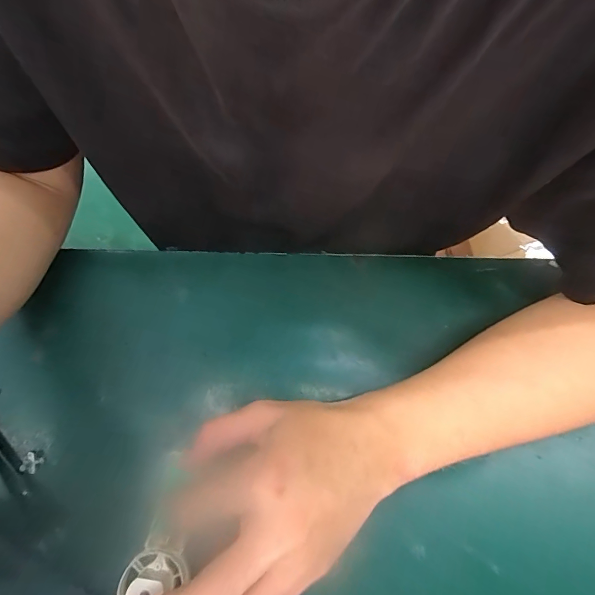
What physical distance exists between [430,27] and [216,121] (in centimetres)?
14.4

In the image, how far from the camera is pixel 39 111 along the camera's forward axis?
24.1 centimetres

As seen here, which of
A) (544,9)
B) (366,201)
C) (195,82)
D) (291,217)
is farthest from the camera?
(291,217)

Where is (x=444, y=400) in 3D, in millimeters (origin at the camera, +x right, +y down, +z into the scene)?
(90, 63, 215)

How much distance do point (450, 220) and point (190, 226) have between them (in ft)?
0.75

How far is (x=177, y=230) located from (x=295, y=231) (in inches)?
4.53

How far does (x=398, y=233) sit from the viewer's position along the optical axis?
0.989ft

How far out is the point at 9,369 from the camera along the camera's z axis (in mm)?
270

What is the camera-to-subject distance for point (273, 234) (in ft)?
1.10

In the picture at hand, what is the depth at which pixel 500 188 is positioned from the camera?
227 millimetres

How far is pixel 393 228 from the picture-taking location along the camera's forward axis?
11.68 inches

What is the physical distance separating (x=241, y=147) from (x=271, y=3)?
0.11 meters

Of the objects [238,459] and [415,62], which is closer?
[415,62]

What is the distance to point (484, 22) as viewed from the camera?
0.15 metres

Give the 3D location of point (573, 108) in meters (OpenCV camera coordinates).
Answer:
(0.136, -0.093, 0.172)

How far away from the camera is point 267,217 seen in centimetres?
31.6

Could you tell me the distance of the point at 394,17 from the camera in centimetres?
16.1

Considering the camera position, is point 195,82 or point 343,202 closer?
point 195,82

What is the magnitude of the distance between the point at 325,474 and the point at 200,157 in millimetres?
238

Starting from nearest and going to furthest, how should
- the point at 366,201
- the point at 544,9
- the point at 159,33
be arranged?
the point at 544,9 < the point at 159,33 < the point at 366,201

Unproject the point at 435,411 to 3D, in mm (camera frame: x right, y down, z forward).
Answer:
(85, 70, 214)

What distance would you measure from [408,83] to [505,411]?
0.653ft

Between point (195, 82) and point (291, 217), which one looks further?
point (291, 217)
